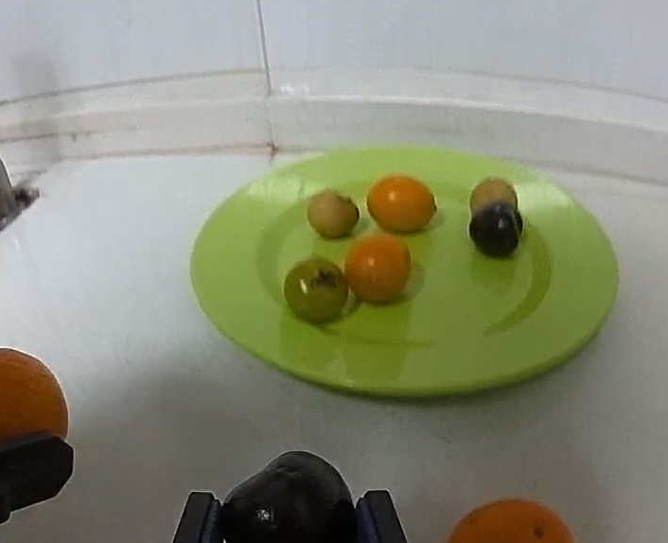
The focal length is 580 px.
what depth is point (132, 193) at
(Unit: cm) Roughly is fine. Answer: 41 cm.
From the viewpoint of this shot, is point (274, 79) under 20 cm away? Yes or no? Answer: No.
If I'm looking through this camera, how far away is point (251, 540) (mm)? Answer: 104 mm.
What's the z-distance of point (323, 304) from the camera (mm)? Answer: 256 mm.
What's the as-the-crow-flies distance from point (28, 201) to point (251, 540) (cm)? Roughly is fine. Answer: 42 cm.
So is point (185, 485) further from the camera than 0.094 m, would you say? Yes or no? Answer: Yes.
